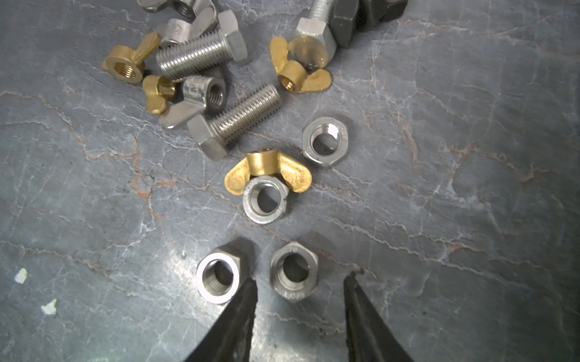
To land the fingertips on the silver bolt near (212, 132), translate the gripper 0.042 meters left, 0.058 meters up and 0.042 meters forward.
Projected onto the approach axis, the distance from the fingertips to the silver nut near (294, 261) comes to 0.018 meters.
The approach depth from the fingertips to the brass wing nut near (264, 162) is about 0.034 meters.
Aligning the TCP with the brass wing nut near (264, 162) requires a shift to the left.
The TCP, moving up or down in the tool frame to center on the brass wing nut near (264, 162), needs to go 0.045 meters up.
